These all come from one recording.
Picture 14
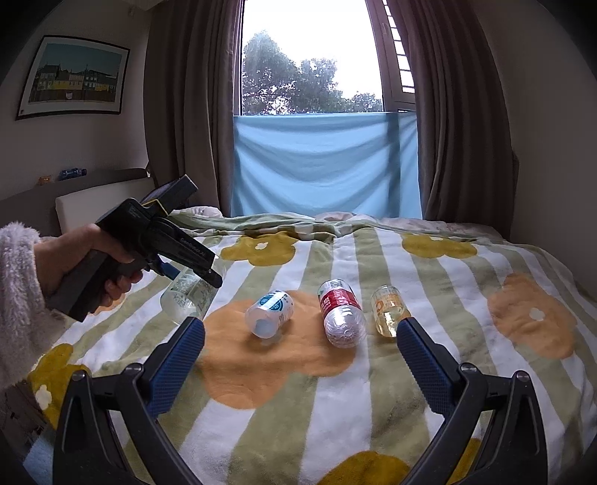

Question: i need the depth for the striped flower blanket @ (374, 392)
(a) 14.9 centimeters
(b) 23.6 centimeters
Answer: (b) 23.6 centimeters

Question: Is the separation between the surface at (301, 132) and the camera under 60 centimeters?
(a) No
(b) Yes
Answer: (a) No

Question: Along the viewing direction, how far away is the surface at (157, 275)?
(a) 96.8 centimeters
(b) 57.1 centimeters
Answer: (b) 57.1 centimeters

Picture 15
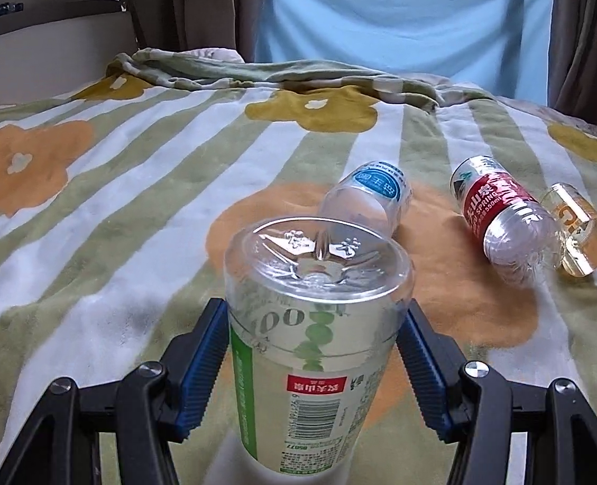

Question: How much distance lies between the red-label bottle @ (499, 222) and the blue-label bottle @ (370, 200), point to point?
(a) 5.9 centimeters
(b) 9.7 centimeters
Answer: (b) 9.7 centimeters

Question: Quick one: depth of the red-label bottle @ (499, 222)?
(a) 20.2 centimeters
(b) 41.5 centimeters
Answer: (a) 20.2 centimeters

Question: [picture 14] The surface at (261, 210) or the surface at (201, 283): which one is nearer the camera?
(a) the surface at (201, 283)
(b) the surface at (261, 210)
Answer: (a) the surface at (201, 283)

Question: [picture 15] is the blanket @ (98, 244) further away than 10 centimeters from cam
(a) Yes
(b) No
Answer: (a) Yes

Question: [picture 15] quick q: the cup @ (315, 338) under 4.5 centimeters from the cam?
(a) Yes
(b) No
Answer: (b) No

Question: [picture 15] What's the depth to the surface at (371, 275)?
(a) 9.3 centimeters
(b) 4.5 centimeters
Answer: (a) 9.3 centimeters

